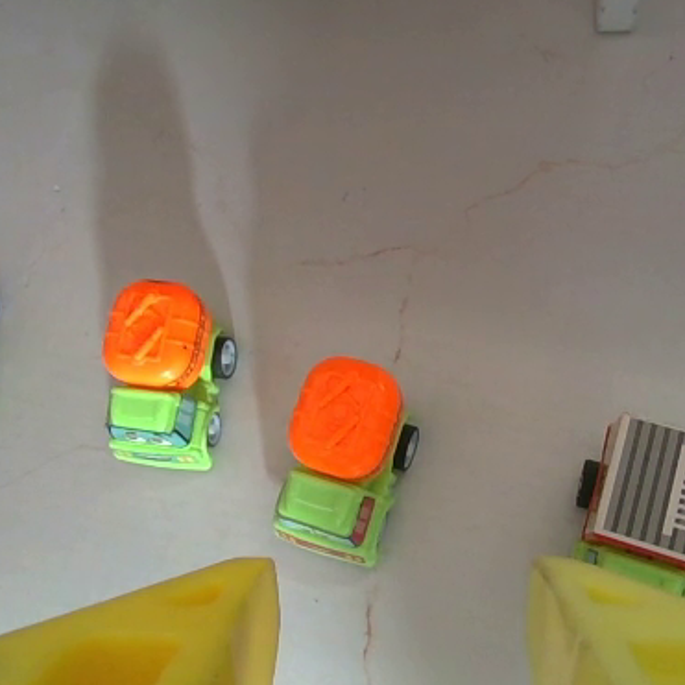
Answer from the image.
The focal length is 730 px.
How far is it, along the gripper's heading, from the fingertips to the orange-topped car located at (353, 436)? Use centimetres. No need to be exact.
8 centimetres
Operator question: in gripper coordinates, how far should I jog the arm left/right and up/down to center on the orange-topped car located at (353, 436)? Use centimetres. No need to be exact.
1 centimetre left, 3 centimetres down
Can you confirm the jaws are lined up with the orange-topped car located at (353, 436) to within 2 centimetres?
No
